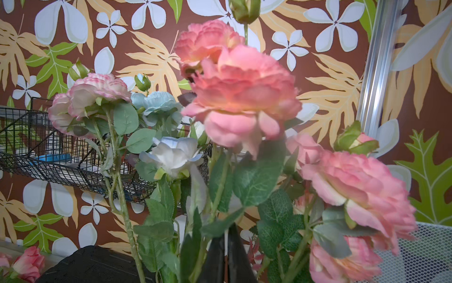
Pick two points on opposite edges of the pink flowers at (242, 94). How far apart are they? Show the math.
Actual size ≈ 4.7 cm
Edge pixels: (208, 135), (274, 59)
Apparent size = sqrt((274 - 208)^2 + (135 - 59)^2) = 101 px
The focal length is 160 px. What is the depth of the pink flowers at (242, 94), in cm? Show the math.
Distance = focal length * actual size / apparent size = 160 * 4.7 / 101 = 7.4 cm
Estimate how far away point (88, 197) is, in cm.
49.8
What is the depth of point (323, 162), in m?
0.137
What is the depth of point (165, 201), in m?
0.193
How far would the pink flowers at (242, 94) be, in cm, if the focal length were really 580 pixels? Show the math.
Distance = focal length * actual size / apparent size = 580 * 4.7 / 101 = 27.0 cm
